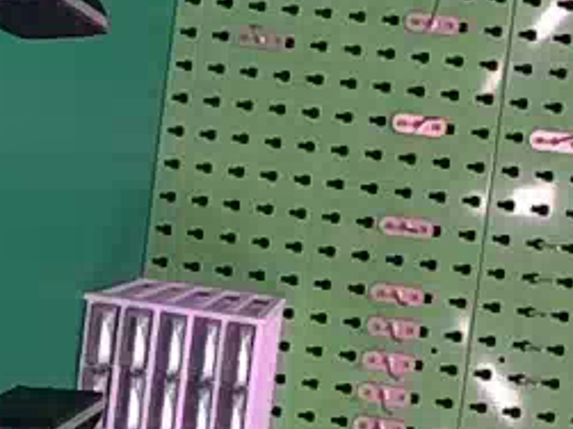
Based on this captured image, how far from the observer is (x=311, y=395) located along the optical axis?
733 mm

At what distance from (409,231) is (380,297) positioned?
106 mm

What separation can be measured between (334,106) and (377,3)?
0.164m

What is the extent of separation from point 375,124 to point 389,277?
22.9 centimetres

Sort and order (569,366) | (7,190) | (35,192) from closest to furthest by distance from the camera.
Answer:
(7,190), (35,192), (569,366)

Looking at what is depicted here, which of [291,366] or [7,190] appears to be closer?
[7,190]

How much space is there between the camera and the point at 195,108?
2.480 ft

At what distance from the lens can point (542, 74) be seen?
67.1cm

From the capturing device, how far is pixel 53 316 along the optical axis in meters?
0.569

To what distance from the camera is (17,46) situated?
462 mm

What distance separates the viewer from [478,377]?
692 mm

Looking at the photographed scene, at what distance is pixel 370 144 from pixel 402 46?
0.495ft

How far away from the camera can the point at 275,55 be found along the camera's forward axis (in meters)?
0.735

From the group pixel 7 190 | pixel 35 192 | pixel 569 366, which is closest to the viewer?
pixel 7 190

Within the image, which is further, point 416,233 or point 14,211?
point 416,233

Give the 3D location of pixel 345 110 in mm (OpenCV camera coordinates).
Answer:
(89, -152, 717)

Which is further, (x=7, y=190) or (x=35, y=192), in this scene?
(x=35, y=192)

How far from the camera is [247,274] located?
0.745 meters

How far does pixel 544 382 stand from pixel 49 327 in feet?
2.166

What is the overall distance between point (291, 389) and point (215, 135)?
39.6 centimetres

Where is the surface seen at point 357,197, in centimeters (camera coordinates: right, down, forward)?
(10.6, -2.5, 71.8)

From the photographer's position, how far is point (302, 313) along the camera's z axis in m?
0.733

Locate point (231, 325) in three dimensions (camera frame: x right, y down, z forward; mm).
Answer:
(-64, 134, 608)
